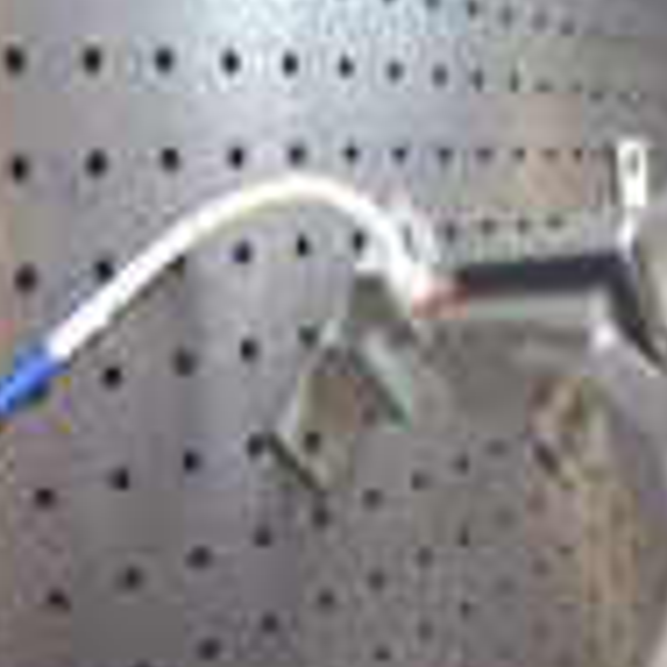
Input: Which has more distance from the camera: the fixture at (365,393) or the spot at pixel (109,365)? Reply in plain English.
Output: Looks like the fixture at (365,393).
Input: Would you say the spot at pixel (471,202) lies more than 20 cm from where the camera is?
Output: yes
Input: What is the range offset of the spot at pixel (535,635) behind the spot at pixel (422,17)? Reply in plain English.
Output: It's 6 cm deeper.
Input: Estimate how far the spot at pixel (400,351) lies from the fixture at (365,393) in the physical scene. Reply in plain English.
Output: Best guess: 4 cm.
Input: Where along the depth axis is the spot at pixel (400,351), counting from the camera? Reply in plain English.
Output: Roughly 29 cm from the viewpoint.
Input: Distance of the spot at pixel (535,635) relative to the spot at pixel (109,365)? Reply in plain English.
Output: I get 24 cm.
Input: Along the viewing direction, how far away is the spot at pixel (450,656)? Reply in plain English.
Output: Estimated at 31 cm.
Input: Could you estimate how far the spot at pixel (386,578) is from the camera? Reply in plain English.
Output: The spot at pixel (386,578) sits about 29 cm away.
